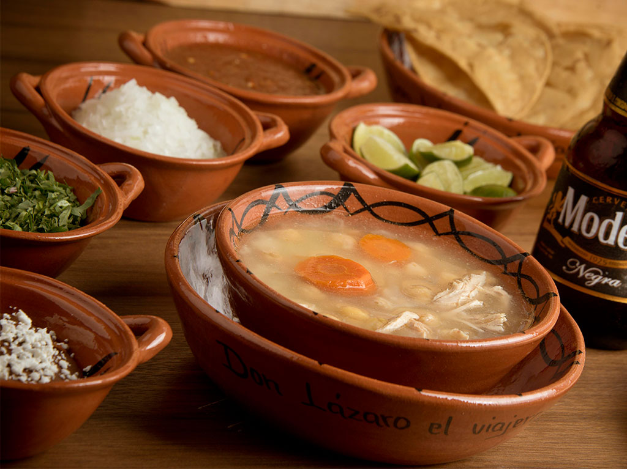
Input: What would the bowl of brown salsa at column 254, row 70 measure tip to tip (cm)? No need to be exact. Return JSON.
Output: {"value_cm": 18}
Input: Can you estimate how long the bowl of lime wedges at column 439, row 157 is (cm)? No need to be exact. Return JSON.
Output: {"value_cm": 14}
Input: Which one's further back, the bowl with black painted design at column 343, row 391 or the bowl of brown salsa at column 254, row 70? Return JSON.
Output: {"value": "bowl of brown salsa"}
